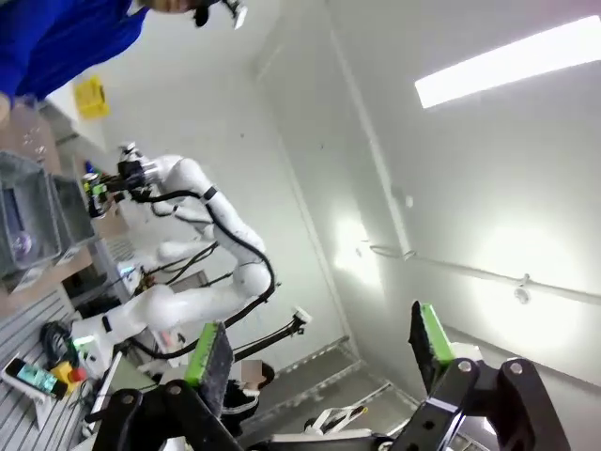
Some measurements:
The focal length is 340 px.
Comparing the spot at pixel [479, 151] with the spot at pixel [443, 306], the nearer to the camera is the spot at pixel [479, 151].
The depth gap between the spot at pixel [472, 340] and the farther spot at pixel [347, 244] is 1.26 m.
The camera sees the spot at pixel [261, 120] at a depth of 3.74 m.
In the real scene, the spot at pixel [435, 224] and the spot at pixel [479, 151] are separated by 0.65 m, point to point.
